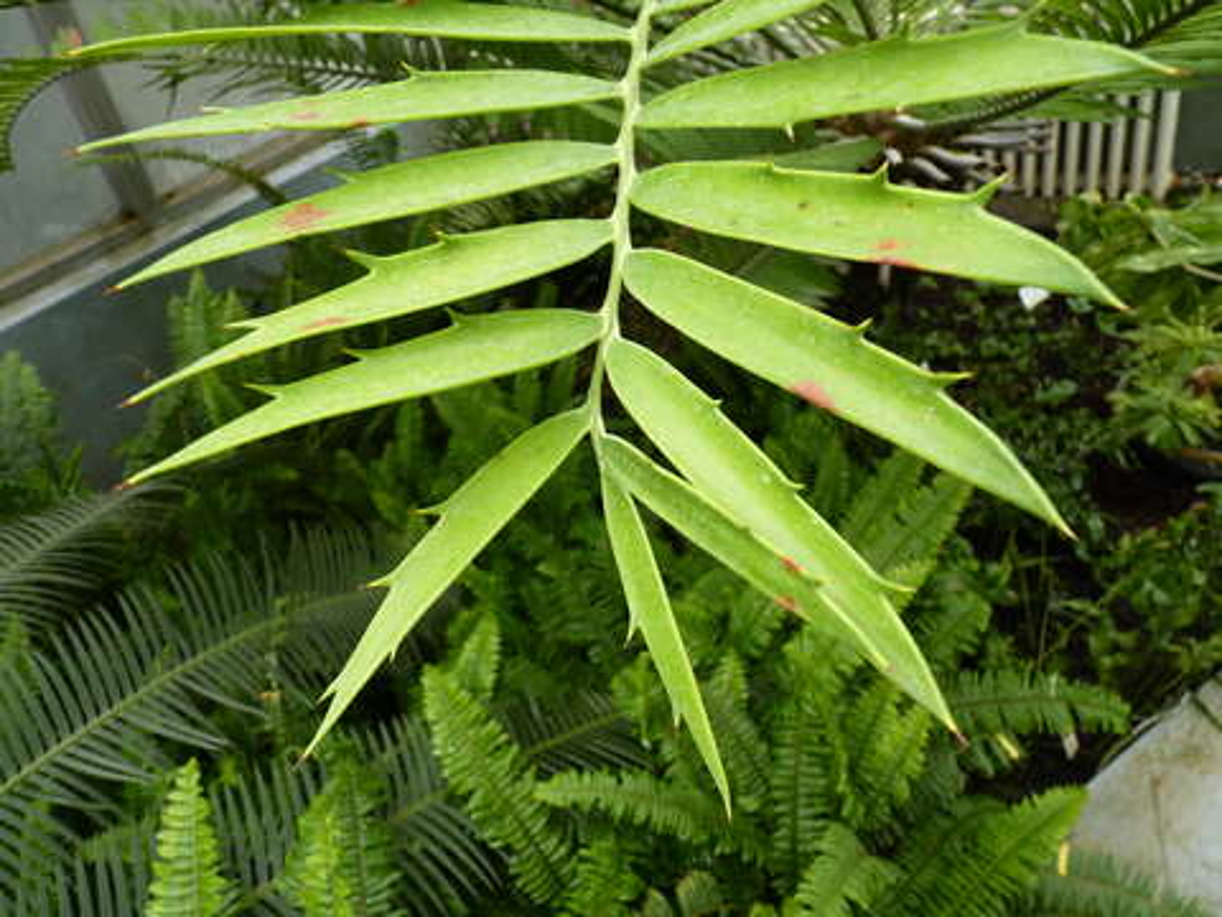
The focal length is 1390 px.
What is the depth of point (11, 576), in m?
1.14
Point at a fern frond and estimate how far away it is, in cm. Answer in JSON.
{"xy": [497, 788], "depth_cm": 106.7}
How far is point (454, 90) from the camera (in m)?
0.67
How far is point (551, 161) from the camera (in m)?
0.67
